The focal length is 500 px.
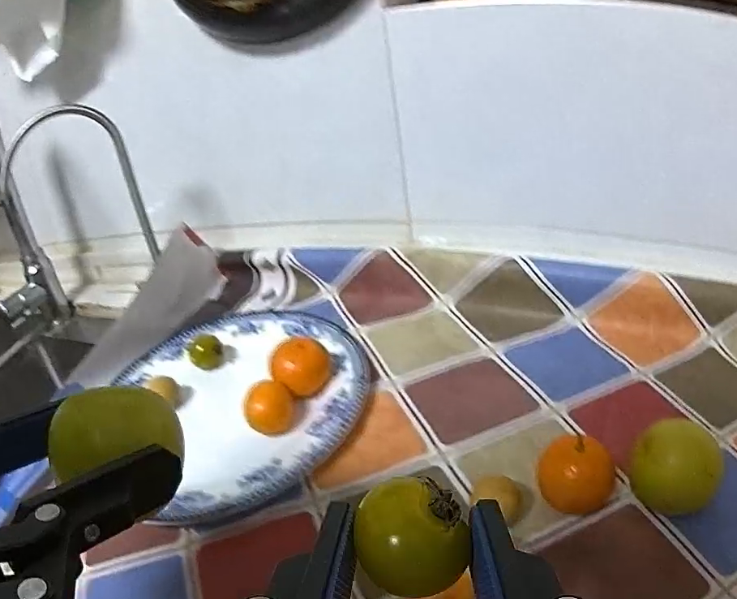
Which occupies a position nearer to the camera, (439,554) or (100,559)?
(439,554)

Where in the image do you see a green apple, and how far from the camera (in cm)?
(677, 467), 18.9 cm

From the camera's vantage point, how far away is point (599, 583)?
18.2cm

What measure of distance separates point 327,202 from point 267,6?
19.1 cm

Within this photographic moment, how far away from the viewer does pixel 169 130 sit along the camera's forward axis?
0.492 m

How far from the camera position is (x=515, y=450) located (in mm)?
267

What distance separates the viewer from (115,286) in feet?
2.034

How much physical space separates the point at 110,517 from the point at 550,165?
1.187ft

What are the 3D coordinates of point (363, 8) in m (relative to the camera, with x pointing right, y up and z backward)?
(-0.009, 0.235, -0.354)

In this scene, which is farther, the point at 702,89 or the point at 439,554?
the point at 702,89

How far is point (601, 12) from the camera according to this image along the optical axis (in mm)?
284

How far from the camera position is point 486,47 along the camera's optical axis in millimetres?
335

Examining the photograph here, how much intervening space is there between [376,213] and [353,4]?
189 mm

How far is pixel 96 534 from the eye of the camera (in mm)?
109

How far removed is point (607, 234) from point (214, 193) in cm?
38.6

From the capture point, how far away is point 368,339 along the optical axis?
1.277 ft

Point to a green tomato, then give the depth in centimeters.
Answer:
(411, 536), 9.6 centimeters

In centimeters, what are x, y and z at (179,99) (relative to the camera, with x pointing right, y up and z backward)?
(-19.6, 21.2, -46.7)

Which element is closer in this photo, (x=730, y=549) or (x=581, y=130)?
(x=730, y=549)

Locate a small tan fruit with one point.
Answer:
(499,493)
